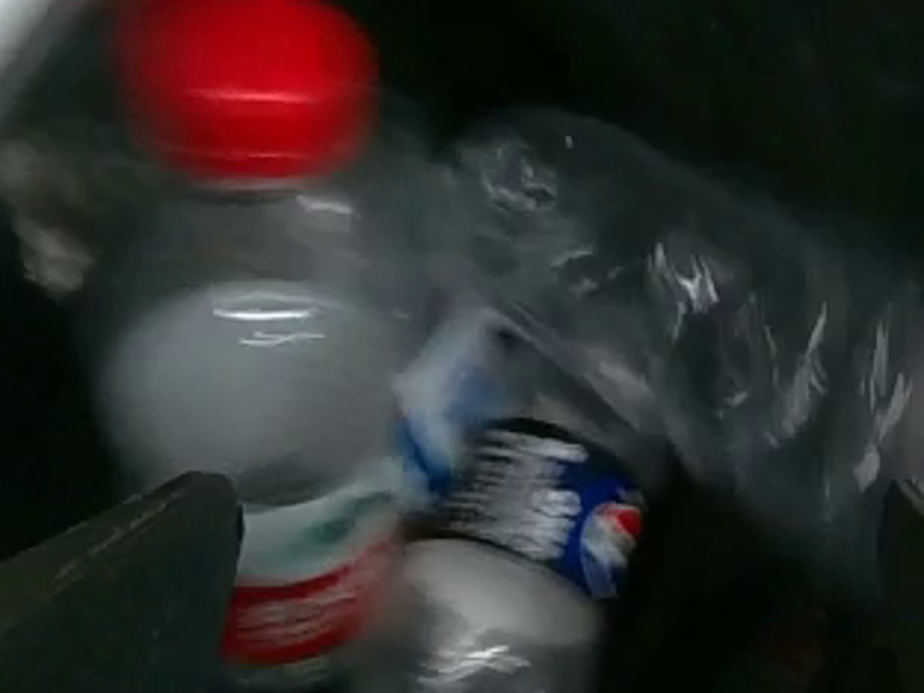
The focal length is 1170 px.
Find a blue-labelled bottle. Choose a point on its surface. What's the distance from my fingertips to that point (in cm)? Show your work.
Where the fingertips would meet: pixel (551, 503), depth ~ 14.9 cm
Blue-labelled bottle: pixel (534, 501), depth ~ 32.3 cm
Forward = object depth - fingertip depth = 32.3 - 14.9 = 17.4 cm
Right of the fingertips ~ -1.1 cm
Down from the fingertips ~ 1.9 cm
Straight-line distance = sqrt(forward**2 + right**2 + down**2) = sqrt(17.4**2 + (-1.1)**2 + 1.9**2) = 17.5 cm
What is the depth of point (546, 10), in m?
0.271
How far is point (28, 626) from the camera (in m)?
0.098
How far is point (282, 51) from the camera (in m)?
0.202
